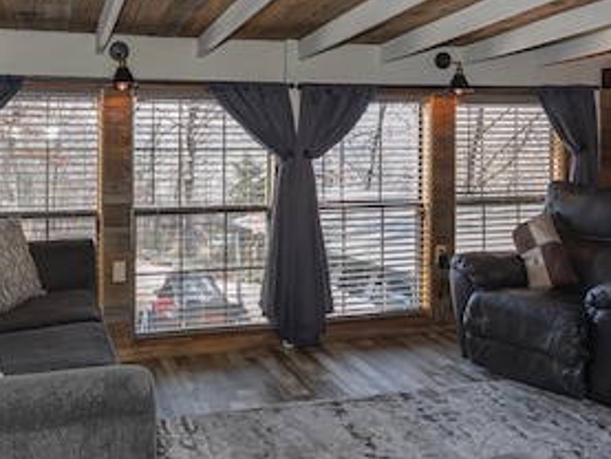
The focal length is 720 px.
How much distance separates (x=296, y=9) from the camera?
3997 mm

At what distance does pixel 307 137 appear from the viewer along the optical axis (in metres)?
5.05

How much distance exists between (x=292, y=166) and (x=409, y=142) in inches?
41.6

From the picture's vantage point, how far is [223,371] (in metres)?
4.63

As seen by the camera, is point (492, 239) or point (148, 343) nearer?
point (148, 343)

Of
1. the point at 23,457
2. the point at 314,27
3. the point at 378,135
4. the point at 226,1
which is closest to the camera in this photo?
the point at 23,457

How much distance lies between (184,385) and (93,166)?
159cm

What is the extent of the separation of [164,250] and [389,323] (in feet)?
5.88

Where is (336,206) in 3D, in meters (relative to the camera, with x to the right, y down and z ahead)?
(0.23, -0.18, 5.40)

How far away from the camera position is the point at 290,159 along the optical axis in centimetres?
504

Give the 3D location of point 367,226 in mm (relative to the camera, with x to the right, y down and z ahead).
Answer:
(467, -33, 5484)

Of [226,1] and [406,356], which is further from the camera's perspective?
[406,356]

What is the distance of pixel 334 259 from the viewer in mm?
5430

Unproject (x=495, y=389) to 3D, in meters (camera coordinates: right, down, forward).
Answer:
(1.09, 0.91, 4.22)

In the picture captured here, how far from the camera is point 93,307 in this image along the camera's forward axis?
3865mm

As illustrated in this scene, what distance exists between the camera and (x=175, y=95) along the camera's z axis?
4892 millimetres

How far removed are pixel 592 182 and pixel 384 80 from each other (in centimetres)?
190

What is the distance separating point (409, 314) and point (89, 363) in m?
3.13

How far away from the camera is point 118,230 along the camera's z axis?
4.81 m

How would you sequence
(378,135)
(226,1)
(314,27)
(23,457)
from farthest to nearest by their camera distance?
(378,135), (314,27), (226,1), (23,457)

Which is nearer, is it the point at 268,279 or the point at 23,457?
the point at 23,457

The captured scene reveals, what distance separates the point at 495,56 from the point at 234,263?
239cm

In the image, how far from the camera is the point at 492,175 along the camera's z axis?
5.78 meters
